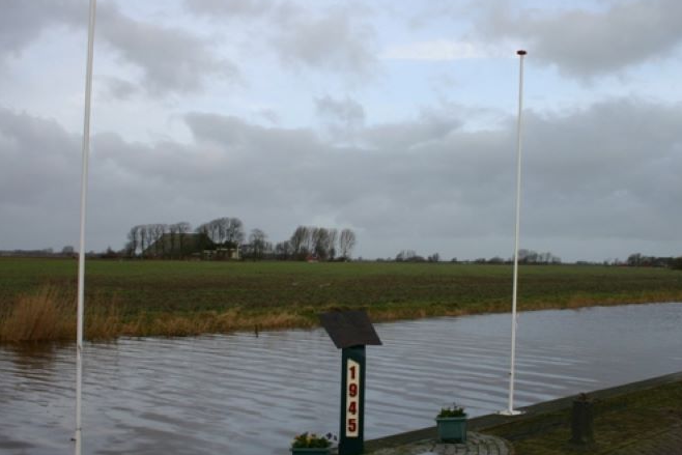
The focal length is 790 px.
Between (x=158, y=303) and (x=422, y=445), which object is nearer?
(x=422, y=445)

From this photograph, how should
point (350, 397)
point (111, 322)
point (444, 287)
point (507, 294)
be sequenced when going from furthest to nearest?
point (444, 287) > point (507, 294) > point (111, 322) > point (350, 397)

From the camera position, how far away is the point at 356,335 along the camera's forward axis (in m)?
7.89

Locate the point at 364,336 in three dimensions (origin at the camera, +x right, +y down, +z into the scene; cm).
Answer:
(24, 110, 796)

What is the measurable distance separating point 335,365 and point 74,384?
5289mm

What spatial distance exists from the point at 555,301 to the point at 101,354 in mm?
28054

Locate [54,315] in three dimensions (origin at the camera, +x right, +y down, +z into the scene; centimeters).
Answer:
(-736, 228, 2090)

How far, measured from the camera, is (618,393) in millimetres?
12273

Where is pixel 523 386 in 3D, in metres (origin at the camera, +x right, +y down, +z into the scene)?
(3.40, 2.95, 14.39)

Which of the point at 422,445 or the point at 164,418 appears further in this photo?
the point at 164,418

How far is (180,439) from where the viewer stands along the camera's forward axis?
9.79 metres

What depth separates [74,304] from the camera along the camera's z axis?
24124 millimetres

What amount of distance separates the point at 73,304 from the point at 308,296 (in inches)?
707

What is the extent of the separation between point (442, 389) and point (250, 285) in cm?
4047

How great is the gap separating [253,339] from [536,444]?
13.8 meters

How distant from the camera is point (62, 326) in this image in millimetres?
21155

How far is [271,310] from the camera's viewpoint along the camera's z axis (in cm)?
2944

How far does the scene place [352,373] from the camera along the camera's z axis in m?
7.79

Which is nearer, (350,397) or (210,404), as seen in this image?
(350,397)

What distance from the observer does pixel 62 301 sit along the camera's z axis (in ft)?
75.3

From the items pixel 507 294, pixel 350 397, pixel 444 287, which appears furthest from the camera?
pixel 444 287

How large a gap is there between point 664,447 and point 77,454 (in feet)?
20.1

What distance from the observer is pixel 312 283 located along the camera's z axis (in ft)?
194
